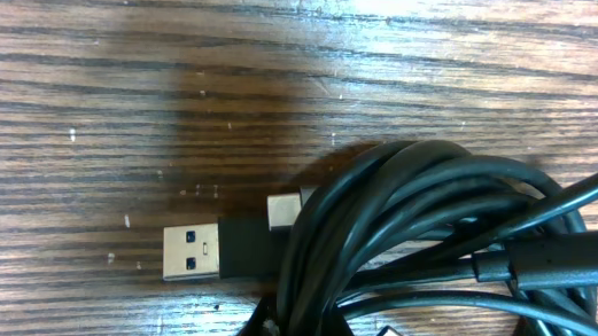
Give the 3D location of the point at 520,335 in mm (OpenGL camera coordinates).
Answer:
(65, -49, -105)

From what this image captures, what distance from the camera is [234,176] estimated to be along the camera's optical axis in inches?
3.55

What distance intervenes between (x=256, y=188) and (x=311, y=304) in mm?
31

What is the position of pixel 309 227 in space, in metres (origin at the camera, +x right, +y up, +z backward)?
(0.002, -0.014, -0.084)

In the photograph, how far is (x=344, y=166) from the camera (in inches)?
3.45

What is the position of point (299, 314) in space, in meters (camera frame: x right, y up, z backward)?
(0.000, -0.031, -0.078)

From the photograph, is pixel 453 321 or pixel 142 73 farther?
pixel 453 321

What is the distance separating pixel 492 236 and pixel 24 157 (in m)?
0.107

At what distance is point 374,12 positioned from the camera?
84 mm

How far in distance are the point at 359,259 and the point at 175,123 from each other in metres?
0.052

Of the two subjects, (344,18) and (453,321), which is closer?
(344,18)

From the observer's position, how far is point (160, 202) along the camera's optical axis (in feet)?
0.295

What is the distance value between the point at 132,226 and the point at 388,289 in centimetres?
6.5

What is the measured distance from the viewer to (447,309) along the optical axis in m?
0.105

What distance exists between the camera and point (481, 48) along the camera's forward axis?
89mm

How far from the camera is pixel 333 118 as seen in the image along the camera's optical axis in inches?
3.51

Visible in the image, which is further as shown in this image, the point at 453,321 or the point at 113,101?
the point at 453,321

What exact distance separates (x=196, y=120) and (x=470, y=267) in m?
0.072

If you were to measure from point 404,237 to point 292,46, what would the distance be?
5.0 centimetres

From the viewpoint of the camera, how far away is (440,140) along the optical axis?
93 millimetres

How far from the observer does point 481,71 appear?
0.090m
